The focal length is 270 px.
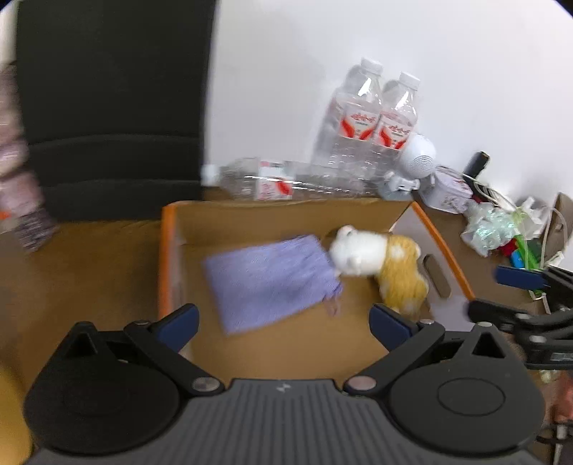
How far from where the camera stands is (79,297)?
0.784 ft

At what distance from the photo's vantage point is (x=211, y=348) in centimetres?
24.4

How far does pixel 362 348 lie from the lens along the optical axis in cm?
27.3

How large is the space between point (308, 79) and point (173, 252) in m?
0.295

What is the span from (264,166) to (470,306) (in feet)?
0.953

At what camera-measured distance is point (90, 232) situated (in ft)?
0.968

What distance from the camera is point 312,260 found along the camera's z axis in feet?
1.047

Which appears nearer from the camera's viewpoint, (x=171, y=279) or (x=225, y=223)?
(x=171, y=279)

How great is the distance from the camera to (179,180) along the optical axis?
297 millimetres

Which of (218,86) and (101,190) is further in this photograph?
(218,86)

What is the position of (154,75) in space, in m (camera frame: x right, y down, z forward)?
(-0.125, -0.158, 0.197)

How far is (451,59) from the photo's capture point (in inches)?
11.89

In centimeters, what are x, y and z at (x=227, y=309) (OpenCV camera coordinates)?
(-6.1, 7.2, 26.7)

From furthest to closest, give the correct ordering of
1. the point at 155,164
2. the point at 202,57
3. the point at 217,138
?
1. the point at 217,138
2. the point at 155,164
3. the point at 202,57

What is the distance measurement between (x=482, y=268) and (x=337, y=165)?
337 millimetres

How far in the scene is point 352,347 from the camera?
272 millimetres

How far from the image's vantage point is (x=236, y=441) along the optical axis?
0.133ft

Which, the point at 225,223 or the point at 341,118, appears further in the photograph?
the point at 341,118

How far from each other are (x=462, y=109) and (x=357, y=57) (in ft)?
0.810

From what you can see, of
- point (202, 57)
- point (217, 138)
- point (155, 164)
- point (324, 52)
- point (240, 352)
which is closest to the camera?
point (202, 57)

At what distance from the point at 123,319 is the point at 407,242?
1.130ft

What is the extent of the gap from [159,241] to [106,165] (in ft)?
0.391

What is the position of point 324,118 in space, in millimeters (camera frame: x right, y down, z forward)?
(60, -189, 380)
